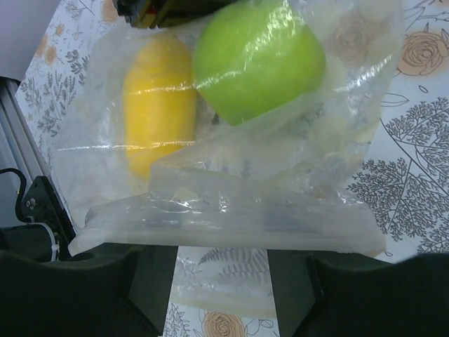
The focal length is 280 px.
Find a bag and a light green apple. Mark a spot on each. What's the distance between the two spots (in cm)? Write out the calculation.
Bag: at (248, 104), depth ≈ 16.0 cm
Light green apple: at (259, 57), depth ≈ 14.7 cm
Gap in the image plane ≈ 2.3 cm
Depth gap = 16.0 − 14.7 = 1.3 cm
Distance = √(gap in the image plane² + depth gap²) = √(2.3² + 1.3²) = 2.6 cm
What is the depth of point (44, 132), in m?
0.388
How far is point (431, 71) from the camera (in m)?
0.161
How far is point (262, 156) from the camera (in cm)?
19.2
